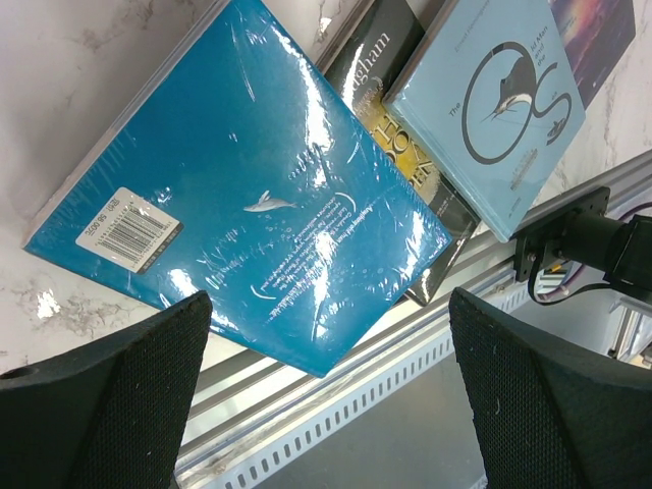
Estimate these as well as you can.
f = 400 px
Compared with the jaws, the bright blue book at pixel (238, 185) is further to the left in the image.
Horizontally, the black book at pixel (381, 35) falls on this side of the gripper in the photo: right
Toward the black book at pixel (381, 35), the bright blue book at pixel (238, 185) must move in the image in this vertical direction: up.
